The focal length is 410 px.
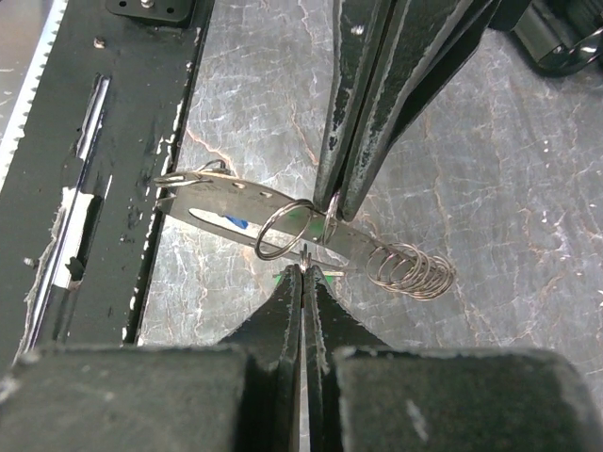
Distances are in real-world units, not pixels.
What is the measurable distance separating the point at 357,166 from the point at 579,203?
0.940ft

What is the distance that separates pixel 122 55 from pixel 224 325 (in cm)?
23.4

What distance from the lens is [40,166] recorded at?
30.4 centimetres

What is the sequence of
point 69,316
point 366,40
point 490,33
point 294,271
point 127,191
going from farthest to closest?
point 490,33 → point 127,191 → point 69,316 → point 294,271 → point 366,40

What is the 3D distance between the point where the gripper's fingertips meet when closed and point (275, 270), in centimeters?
14.5

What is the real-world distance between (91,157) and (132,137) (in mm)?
33

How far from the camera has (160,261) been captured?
0.958ft

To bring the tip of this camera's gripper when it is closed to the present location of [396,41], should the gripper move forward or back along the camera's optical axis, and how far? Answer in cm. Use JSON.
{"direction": "back", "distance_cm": 5.6}

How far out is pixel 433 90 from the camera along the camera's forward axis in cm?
13.3

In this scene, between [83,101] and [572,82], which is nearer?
[83,101]

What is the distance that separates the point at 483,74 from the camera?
343 millimetres

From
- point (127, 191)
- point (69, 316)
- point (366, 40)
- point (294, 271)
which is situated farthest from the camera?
point (127, 191)

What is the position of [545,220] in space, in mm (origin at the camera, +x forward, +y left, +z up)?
(309, -188, 4)

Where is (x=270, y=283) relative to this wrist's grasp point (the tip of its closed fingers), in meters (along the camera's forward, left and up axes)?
(0.140, 0.022, -0.024)

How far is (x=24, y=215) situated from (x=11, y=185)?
26 mm

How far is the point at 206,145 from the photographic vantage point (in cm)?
31.7

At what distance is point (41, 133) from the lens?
31.2 centimetres

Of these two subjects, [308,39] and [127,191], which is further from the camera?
[308,39]

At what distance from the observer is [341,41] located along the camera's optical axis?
0.097 metres

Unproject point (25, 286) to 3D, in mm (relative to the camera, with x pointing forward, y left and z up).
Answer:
(281, 189, -42)

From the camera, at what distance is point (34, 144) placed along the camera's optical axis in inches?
12.17

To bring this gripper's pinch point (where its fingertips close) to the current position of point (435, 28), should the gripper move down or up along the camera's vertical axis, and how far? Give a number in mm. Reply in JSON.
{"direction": "up", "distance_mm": 61}

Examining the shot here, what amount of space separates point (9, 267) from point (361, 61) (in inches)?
11.58

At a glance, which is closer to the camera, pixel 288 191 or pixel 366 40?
pixel 366 40

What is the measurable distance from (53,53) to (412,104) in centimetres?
32.7

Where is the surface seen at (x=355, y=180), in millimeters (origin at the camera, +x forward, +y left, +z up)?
(114, -15, 13)

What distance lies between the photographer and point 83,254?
0.291 meters
